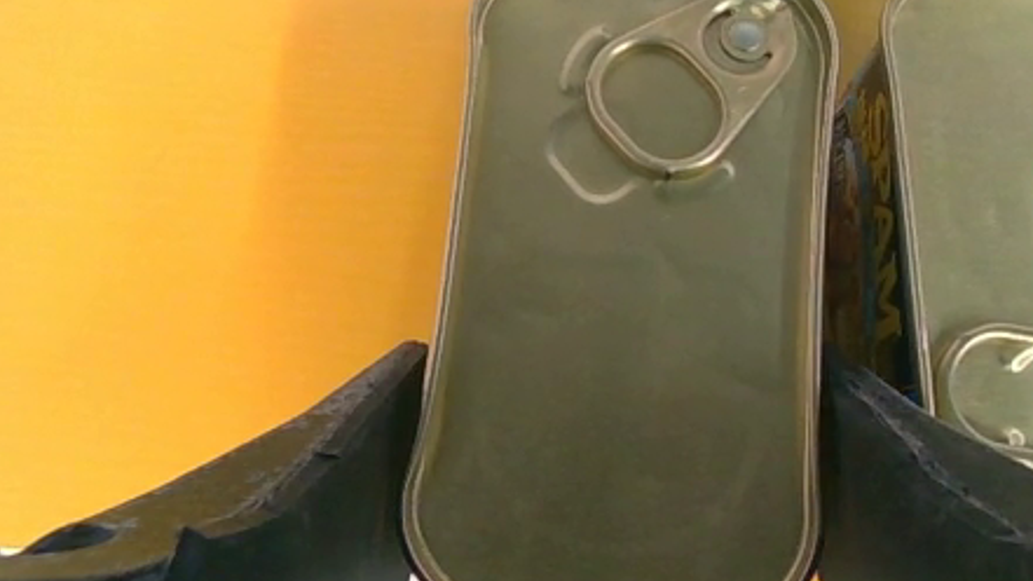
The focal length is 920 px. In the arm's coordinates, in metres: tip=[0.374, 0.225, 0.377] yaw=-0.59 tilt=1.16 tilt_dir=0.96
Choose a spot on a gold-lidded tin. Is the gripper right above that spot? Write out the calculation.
Gold-lidded tin: at (610, 488)
Going straight down, the gripper lands at: (614, 358)
Gap right in the picture: about -0.002 m
Gap up in the picture: about -0.021 m
Picture right, in the arm's axes = (cos(yaw), sin(yaw)) = (cos(-0.59), sin(-0.59)) = (0.831, -0.556)
Picture up, in the arm's axes = (-sin(yaw), cos(yaw)) = (0.556, 0.831)
Move = gap right * picture right + gap up * picture up = -0.002 * (0.831, -0.556) + (-0.021) * (0.556, 0.831) = (-0.013, -0.016) m
New position = tip + move = (0.374, 0.225) + (-0.013, -0.016) = (0.361, 0.209) m
Distance to move = sqrt((-0.013)^2 + (-0.016)^2) = 0.021 m
Lined up (within 0.02 m)? 0.021 >= 0.02, so no
